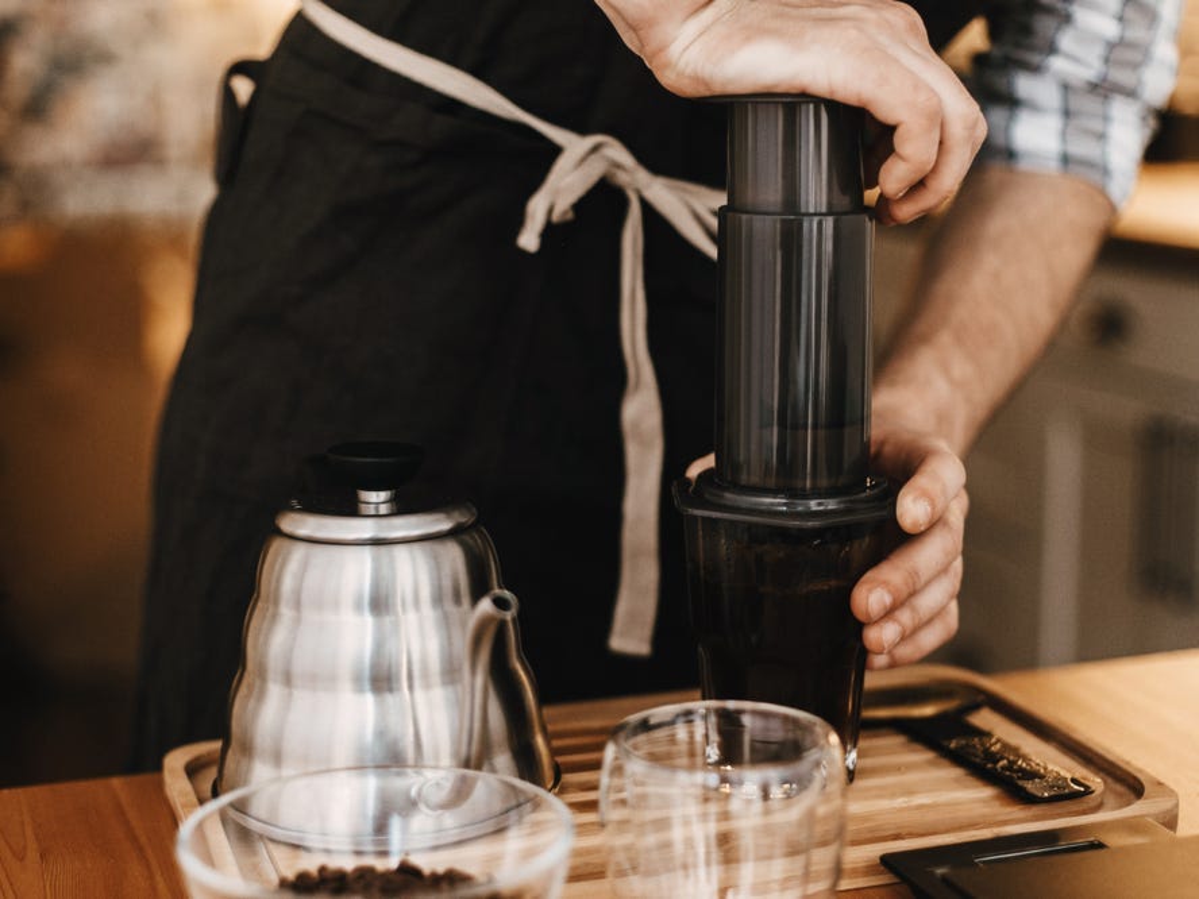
the metal scoop seen at x=967, y=737 to the stainless steel kettle seen at x=381, y=636 dist: 300 mm
the spot at pixel x=1047, y=99 depth beyond the kettle lid seen at x=370, y=497: 389 mm
Euclidean distance the kettle lid seen at x=370, y=497 to the wooden serving tray seen at x=876, y=795: 265 mm
the stainless steel kettle seen at x=381, y=636 camera depth: 1046 mm
camera range to the wooden serving tray seen at x=876, y=795: 1111 mm
viewer distance to the metal scoop seen at x=967, y=737: 1171 mm
the spot at pixel x=203, y=712 depth from viewpoint: 1448 mm
distance camera to the spot at pixel x=809, y=651: 1072 mm
